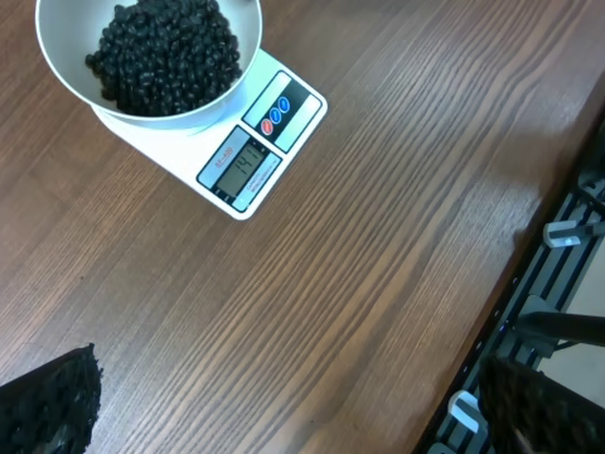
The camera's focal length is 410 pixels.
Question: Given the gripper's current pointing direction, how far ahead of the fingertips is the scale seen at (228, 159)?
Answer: 30.4 cm

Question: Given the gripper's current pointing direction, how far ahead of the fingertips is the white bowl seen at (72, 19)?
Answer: 29.9 cm

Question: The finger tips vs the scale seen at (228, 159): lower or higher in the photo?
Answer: Lower

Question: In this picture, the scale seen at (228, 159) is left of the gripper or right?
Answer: Left

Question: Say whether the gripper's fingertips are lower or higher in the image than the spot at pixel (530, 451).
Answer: Higher

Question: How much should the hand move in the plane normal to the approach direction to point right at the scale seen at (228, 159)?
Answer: 6.6 cm to the left, 4.0 cm down

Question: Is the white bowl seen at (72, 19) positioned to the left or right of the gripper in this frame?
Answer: Left

